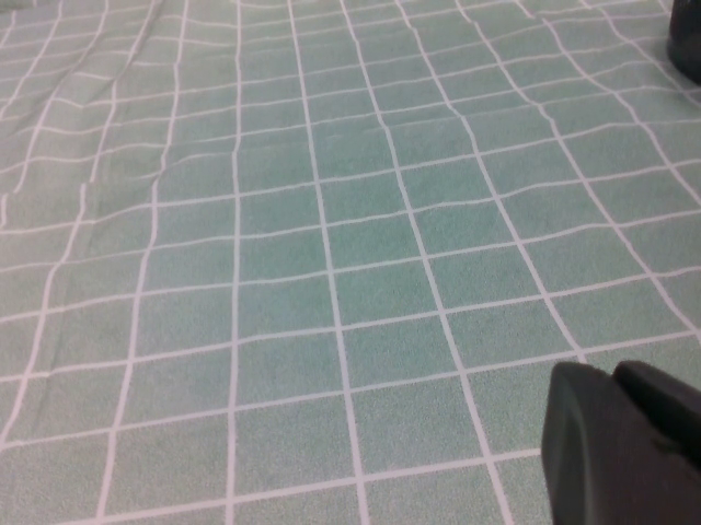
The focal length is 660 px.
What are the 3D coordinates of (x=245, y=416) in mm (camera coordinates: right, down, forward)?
(-40, 58, 266)

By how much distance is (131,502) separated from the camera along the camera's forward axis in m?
0.244

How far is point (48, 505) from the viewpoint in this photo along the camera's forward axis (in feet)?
0.810

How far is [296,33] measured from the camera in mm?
543

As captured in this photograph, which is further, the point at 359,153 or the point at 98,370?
the point at 359,153

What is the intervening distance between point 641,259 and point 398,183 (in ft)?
0.431

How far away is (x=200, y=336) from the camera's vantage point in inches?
11.84

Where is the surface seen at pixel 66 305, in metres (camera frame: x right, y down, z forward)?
(-0.137, 0.017, 0.326)

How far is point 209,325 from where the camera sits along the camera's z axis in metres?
0.305

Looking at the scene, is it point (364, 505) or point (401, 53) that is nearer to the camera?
point (364, 505)

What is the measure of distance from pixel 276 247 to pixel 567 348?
150mm

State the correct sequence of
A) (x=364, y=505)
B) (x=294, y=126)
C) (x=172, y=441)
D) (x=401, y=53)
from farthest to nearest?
(x=401, y=53) → (x=294, y=126) → (x=172, y=441) → (x=364, y=505)

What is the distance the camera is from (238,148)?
1.364 ft

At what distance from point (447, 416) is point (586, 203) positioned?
0.146 m

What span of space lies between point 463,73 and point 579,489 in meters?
0.419

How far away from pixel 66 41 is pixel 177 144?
0.239 metres

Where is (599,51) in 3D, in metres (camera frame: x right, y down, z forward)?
(0.172, -0.150, 0.454)

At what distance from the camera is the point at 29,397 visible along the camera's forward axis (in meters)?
0.286

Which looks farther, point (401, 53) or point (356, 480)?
point (401, 53)

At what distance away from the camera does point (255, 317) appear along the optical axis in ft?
1.001

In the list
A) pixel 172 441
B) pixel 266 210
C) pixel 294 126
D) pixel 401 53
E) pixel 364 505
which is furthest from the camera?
pixel 401 53

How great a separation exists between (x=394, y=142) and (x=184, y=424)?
0.215 m

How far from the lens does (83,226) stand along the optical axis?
0.373m
